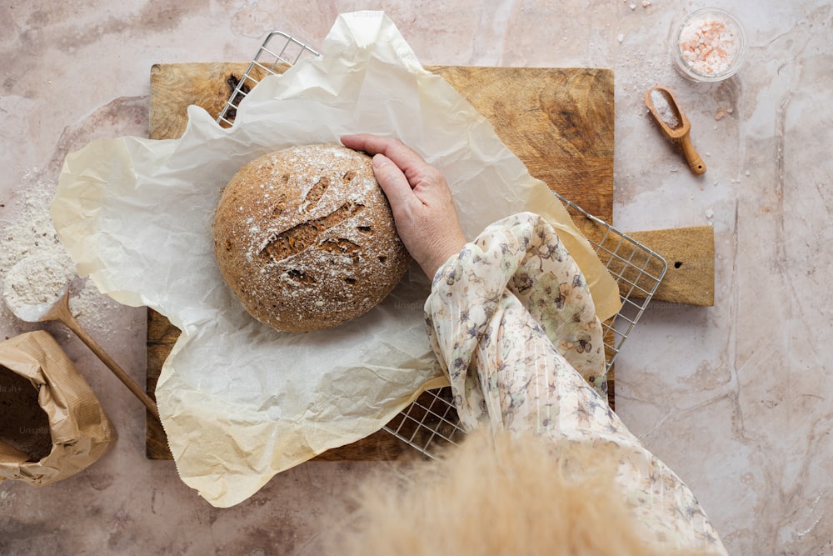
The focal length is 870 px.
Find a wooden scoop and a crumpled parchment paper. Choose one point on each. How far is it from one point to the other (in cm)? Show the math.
Wooden scoop: at (673, 124), depth: about 91.7 cm
Crumpled parchment paper: at (177, 274), depth: about 81.5 cm
Gap in the image plane: about 52.0 cm
Depth gap = 91.7 - 81.5 = 10.2 cm
Total distance = sqrt(gap in the image plane^2 + depth gap^2) = sqrt(52.0^2 + 10.2^2) = 53.0 cm
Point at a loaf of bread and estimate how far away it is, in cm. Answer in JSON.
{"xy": [307, 238], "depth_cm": 75.7}
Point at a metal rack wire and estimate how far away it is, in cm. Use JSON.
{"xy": [606, 244], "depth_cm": 88.5}
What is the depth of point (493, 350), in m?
0.71
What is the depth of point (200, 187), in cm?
81.7
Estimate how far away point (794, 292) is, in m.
0.95
